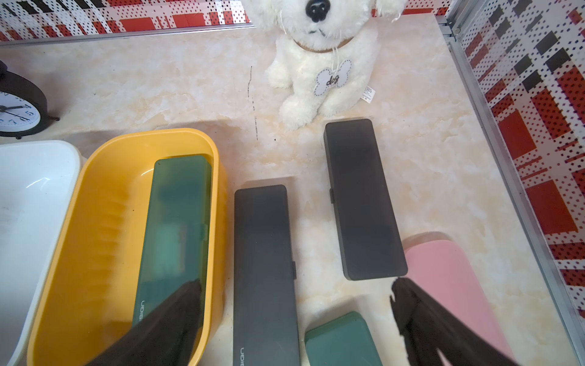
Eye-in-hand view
- How broad is the black case at pixel <370, 244>? Report lengths in inches.
- Close to 2.8 in.
- Pick the nearer of the plush dog at pixel <327, 46> and the black case at pixel <370, 244>.
- The plush dog, by the look of it.
- What size is the black case at pixel <370, 244> along its longest edge? Report lengths in inches.
- Probably 7.6 in.
